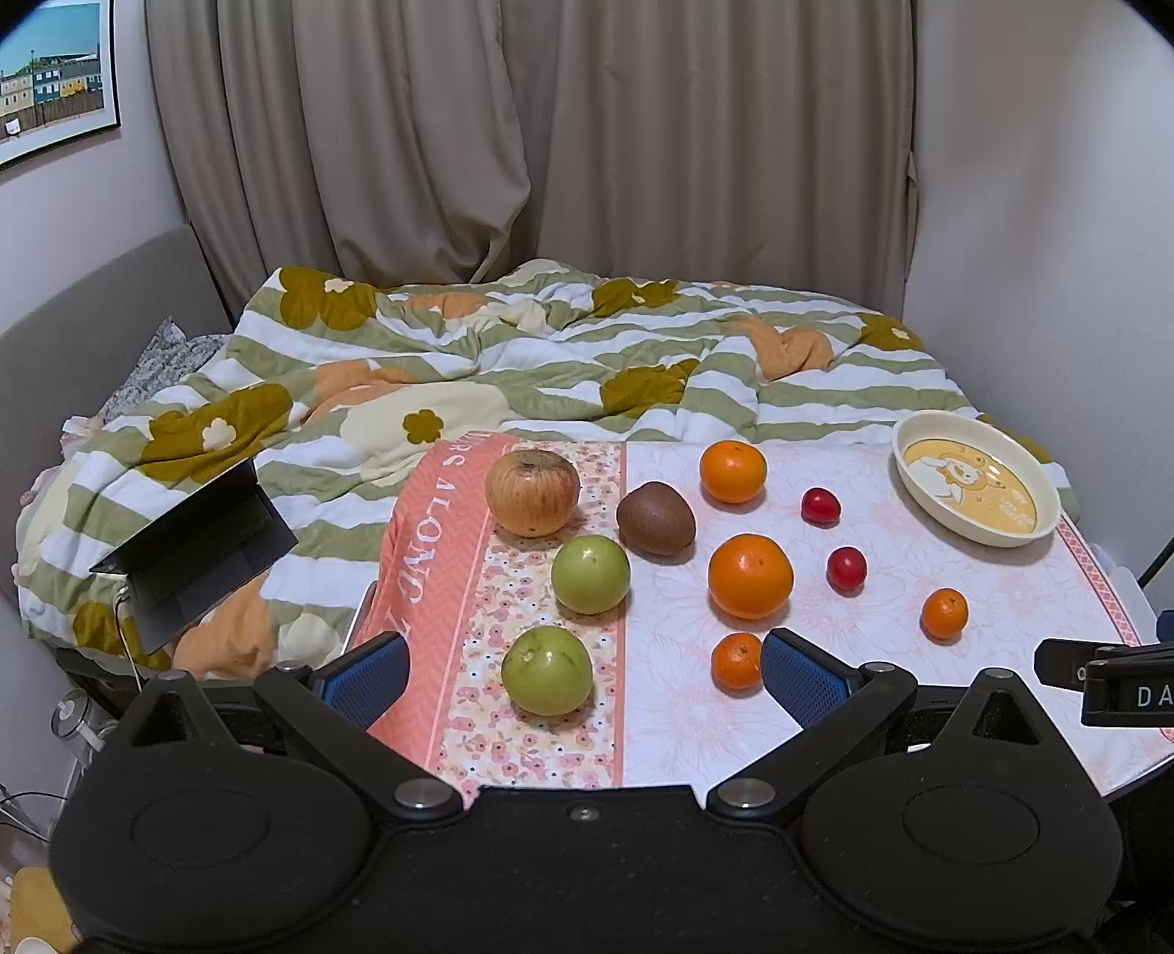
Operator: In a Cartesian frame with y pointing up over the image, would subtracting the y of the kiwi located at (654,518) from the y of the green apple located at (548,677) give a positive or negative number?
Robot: negative
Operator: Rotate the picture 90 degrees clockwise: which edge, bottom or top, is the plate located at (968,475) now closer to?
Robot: bottom
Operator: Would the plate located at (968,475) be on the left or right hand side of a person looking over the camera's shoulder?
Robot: right
